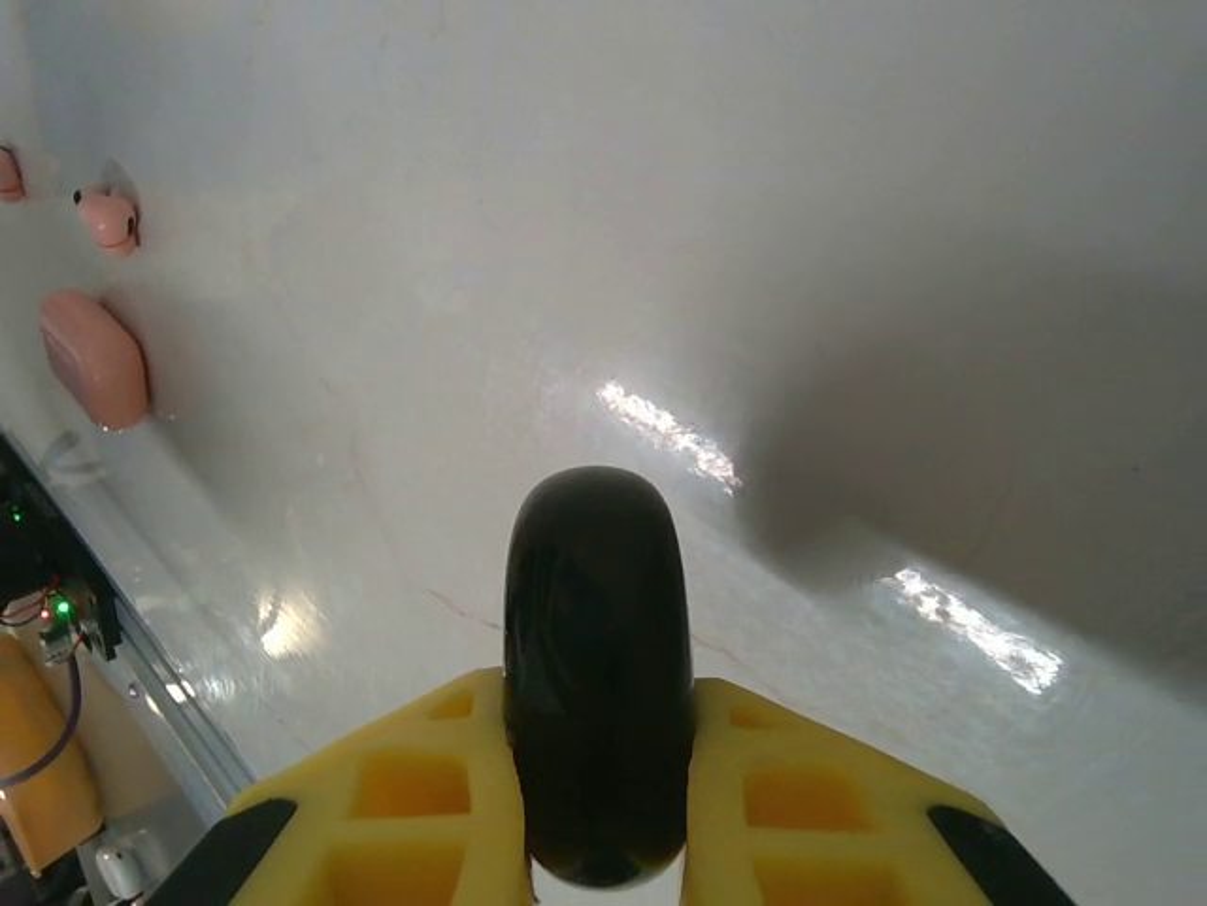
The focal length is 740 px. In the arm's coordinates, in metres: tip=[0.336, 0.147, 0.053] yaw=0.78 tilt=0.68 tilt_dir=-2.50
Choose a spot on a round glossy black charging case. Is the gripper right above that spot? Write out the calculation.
Round glossy black charging case: pixel (595, 625)
Spot straight below the gripper: (770, 580)
Gap right in the picture: about 0.006 m, after correcting for the viewing angle (in raw pixels, the point is left of the landing spot)
Gap up in the picture: about 0.022 m, after correcting for the viewing angle (in raw pixels, the point is below the landing spot)
Picture right, in the arm's axes = (cos(yaw), sin(yaw)) = (cos(0.78), sin(0.78)) = (0.711, 0.703)
Picture up, in the arm's axes = (-sin(yaw), cos(yaw)) = (-0.703, 0.711)
Move = gap right * picture right + gap up * picture up = 0.006 * (0.711, 0.703) + 0.022 * (-0.703, 0.711) = (-0.011, 0.020) m
Goal = tip + move = (0.336, 0.147) + (-0.011, 0.020) = (0.325, 0.167) m
Distance to move = sqrt((-0.011)^2 + 0.020^2) = 0.023 m
Lined up (within 0.02 m)? 0.023 >= 0.02, so no
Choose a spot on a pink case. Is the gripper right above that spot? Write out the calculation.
Pink case: pixel (93, 357)
Spot straight below the gripper: (770, 580)
Gap right in the picture: about -0.270 m
Gap up in the picture: about -0.003 m
Picture right, in the arm's axes = (cos(yaw), sin(yaw)) = (cos(0.78), sin(0.78)) = (0.711, 0.703)
Picture up, in the arm's axes = (-sin(yaw), cos(yaw)) = (-0.703, 0.711)
Move = gap right * picture right + gap up * picture up = -0.270 * (0.711, 0.703) + (-0.003) * (-0.703, 0.711) = (-0.190, -0.192) m
Goal = tip + move = (0.336, 0.147) + (-0.190, -0.192) = (0.146, -0.045) m
Distance to move = sqrt((-0.190)^2 + (-0.192)^2) = 0.270 m
Lined up (within 0.02 m)? 0.270 >= 0.02, so no
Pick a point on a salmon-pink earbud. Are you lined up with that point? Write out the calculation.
Salmon-pink earbud: pixel (106, 216)
Spot straight below the gripper: (770, 580)
Gap right in the picture: about -0.239 m
Gap up in the picture: about 0.048 m
Picture right, in the arm's axes = (cos(yaw), sin(yaw)) = (cos(0.78), sin(0.78)) = (0.711, 0.703)
Picture up, in the arm's axes = (-sin(yaw), cos(yaw)) = (-0.703, 0.711)
Move = gap right * picture right + gap up * picture up = -0.239 * (0.711, 0.703) + 0.048 * (-0.703, 0.711) = (-0.204, -0.134) m
Goal = tip + move = (0.336, 0.147) + (-0.204, -0.134) = (0.132, 0.013) m
Distance to move = sqrt((-0.204)^2 + (-0.134)^2) = 0.244 m
Lined up (within 0.02 m)? 0.244 >= 0.02, so no
